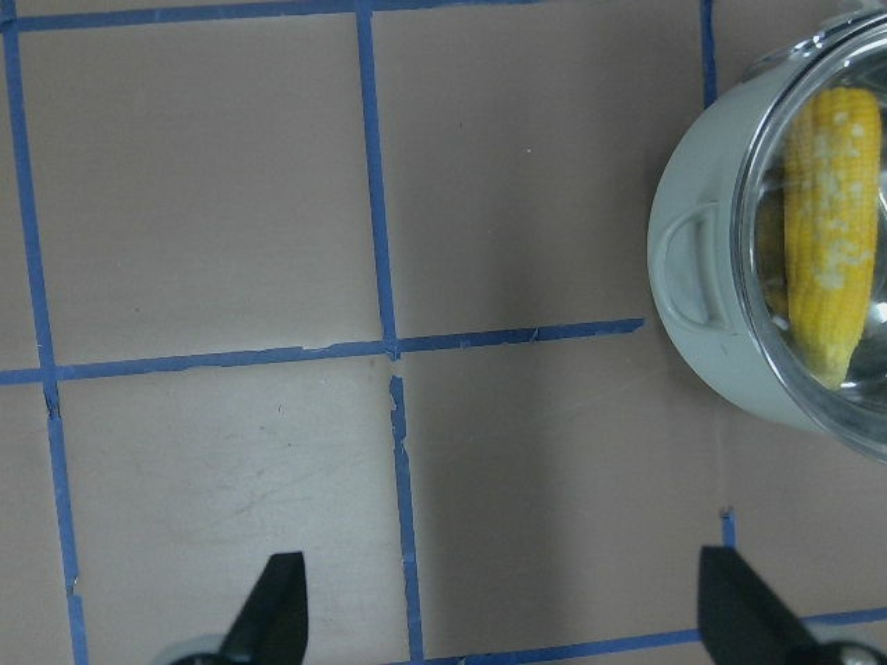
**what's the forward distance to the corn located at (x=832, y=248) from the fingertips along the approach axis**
About 227 mm, forward only.

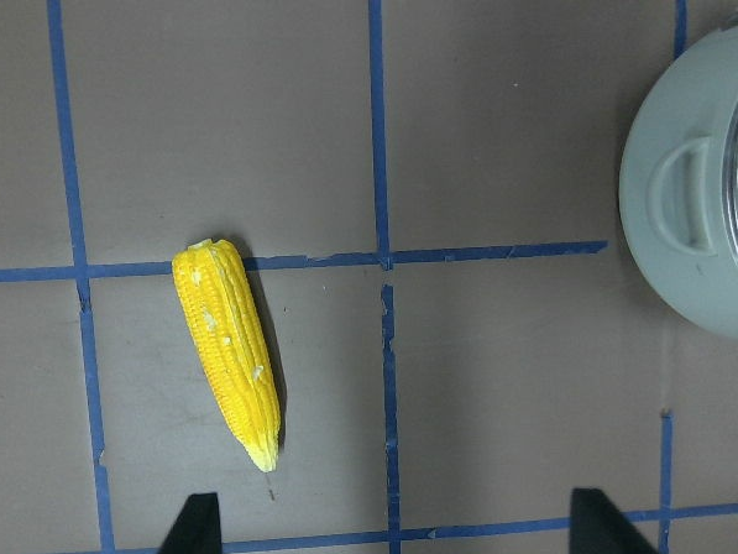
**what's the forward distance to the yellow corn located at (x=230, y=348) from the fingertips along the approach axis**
About 256 mm, forward only.

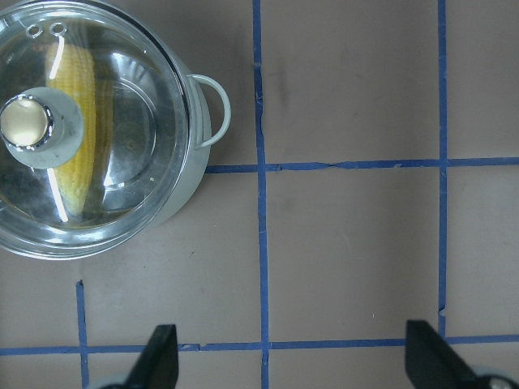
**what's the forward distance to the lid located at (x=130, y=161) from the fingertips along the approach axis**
About 285 mm, forward only.

